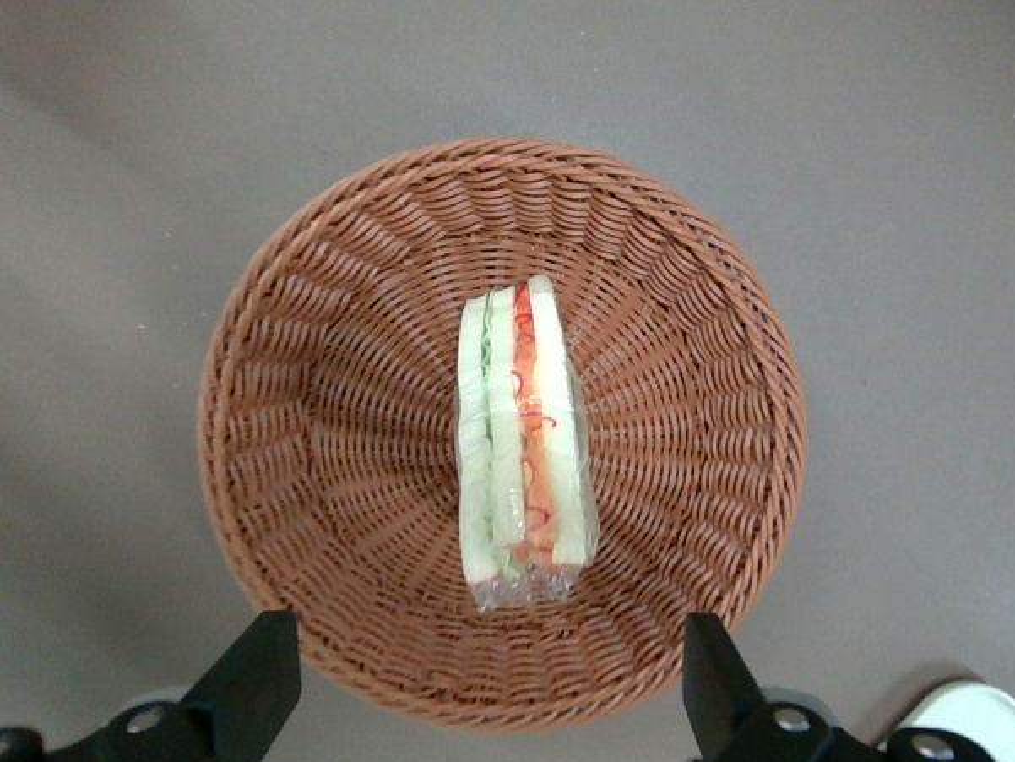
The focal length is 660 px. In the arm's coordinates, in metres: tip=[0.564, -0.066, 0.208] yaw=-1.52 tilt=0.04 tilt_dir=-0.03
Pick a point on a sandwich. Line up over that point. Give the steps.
Sandwich: pixel (526, 445)
Where the gripper would land: (510, 524)
Gap right in the image ≈ 0.005 m
Gap up in the image ≈ 0.027 m
Image right, in the arm's axes = (cos(yaw), sin(yaw)) = (cos(-1.52), sin(-1.52)) = (0.051, -0.999)
Image up, in the arm's axes = (-sin(yaw), cos(yaw)) = (0.999, 0.051)
Move = gap right × image right + gap up × image up = 0.005 × (0.051, -0.999) + 0.027 × (0.999, 0.051) = (0.027, -0.004) m
Goal = tip + move = (0.564, -0.066) + (0.027, -0.004) = (0.591, -0.070) m
Length of the move = √(0.027² + (-0.004)²) = 0.027 m
Lined up before moving (within 0.02 m)? 0.027 ≥ 0.02, so no
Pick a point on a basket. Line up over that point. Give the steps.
Basket: pixel (340, 337)
Where the gripper would land: (510, 524)
Gap right in the image ≈ -0.095 m
Gap up in the image ≈ 0.070 m
Image right, in the arm's axes = (cos(yaw), sin(yaw)) = (cos(-1.52), sin(-1.52)) = (0.051, -0.999)
Image up, in the arm's axes = (-sin(yaw), cos(yaw)) = (0.999, 0.051)
Move = gap right × image right + gap up × image up = -0.095 × (0.051, -0.999) + 0.070 × (0.999, 0.051) = (0.065, 0.098) m
Goal = tip + move = (0.564, -0.066) + (0.065, 0.098) = (0.629, 0.032) m
Length of the move = √(0.065² + 0.098²) = 0.118 m
Lined up before moving (within 0.02 m)? 0.118 ≥ 0.02, so no
